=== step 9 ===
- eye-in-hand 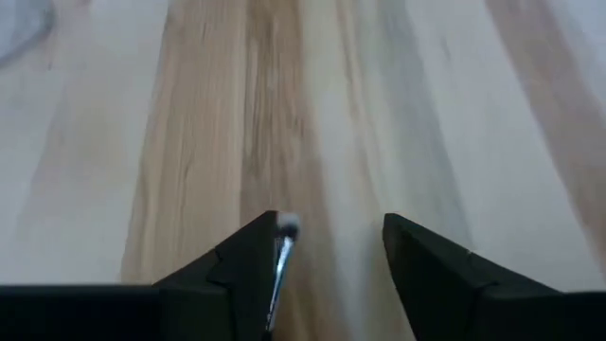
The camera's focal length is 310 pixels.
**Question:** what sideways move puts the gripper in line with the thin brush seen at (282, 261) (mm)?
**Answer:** left 18 millimetres

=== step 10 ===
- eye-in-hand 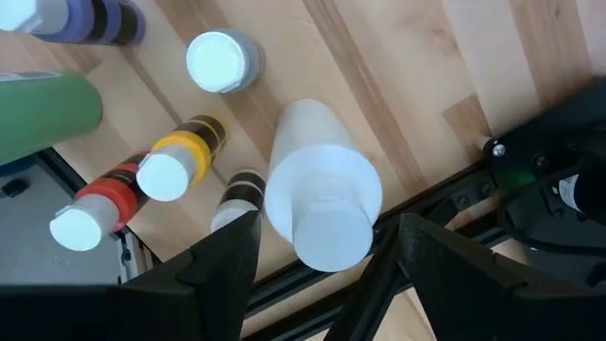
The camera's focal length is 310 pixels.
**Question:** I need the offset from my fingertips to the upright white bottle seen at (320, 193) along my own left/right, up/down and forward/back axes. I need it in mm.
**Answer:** left 5 millimetres, then up 10 millimetres, then forward 5 millimetres

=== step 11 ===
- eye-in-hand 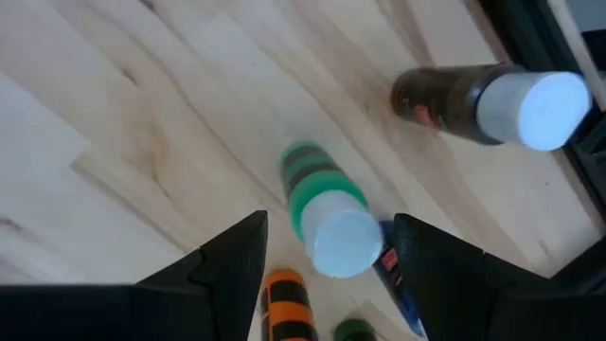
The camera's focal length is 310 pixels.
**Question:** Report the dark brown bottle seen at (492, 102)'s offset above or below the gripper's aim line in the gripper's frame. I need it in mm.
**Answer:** up 39 millimetres

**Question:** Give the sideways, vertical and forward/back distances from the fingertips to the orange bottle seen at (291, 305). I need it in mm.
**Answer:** left 19 millimetres, then down 87 millimetres, then forward 52 millimetres

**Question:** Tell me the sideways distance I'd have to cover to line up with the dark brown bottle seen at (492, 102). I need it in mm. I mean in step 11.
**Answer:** right 64 millimetres

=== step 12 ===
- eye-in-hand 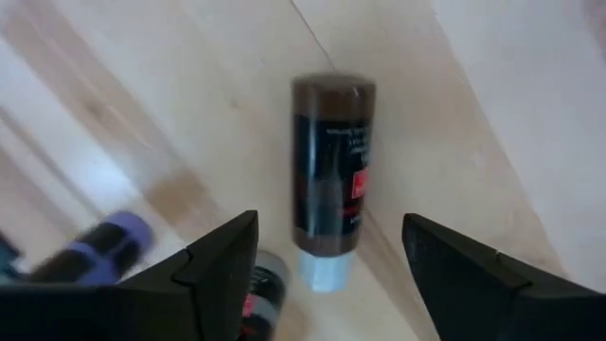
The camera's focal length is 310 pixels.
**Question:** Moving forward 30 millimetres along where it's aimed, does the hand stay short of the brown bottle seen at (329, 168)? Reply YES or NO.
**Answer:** NO

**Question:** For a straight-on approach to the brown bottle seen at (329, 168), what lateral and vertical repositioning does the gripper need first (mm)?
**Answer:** left 1 millimetre, then up 16 millimetres

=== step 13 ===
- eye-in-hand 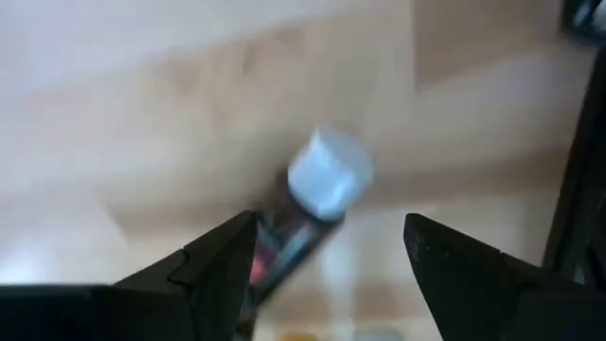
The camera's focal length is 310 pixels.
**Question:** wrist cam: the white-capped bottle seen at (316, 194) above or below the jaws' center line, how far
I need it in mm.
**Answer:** up 8 millimetres

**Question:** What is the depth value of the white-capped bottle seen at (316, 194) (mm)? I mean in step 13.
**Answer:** 114 millimetres

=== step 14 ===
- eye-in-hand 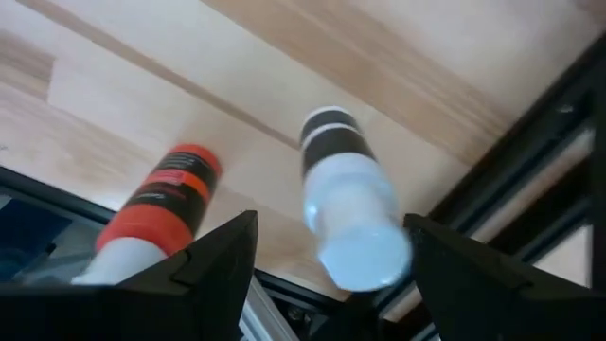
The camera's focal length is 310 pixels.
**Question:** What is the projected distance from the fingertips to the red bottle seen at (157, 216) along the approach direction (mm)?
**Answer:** 11 millimetres

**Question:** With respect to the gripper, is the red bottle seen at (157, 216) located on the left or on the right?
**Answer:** left

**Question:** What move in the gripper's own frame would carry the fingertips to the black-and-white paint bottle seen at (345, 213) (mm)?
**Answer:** right 2 millimetres, then up 11 millimetres, then back 12 millimetres

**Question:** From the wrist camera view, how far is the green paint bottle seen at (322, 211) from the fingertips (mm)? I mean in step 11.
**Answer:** 7 millimetres

